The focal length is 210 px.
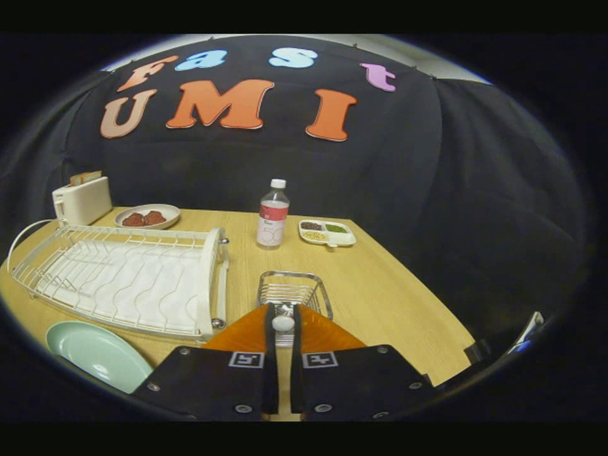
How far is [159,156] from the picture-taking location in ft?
1.96

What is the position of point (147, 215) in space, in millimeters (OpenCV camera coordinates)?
(-463, -51, 494)

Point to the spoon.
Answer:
(283, 323)

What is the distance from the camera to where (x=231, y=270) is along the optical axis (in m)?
0.37

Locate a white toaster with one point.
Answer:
(82, 199)

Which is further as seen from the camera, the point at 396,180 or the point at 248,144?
the point at 396,180

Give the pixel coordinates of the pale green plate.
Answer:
[98,354]

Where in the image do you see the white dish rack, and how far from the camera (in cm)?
[126,278], 25.6 cm

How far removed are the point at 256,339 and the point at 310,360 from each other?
0.113ft

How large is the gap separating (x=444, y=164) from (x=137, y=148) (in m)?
1.26

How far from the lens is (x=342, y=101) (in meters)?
0.63

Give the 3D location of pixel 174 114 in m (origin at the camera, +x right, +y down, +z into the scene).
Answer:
(-0.451, -0.488, 0.539)

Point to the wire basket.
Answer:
(310, 286)

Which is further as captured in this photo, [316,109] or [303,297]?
[316,109]

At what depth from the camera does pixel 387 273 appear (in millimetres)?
438

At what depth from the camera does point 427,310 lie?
322 millimetres

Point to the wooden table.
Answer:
(386, 297)

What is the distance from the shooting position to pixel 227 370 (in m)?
0.06

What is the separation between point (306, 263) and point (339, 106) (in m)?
0.65

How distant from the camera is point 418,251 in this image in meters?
0.83

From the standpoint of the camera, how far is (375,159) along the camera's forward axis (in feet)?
2.44

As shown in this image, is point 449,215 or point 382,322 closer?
point 382,322

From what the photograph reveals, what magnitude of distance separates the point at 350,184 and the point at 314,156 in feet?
0.61
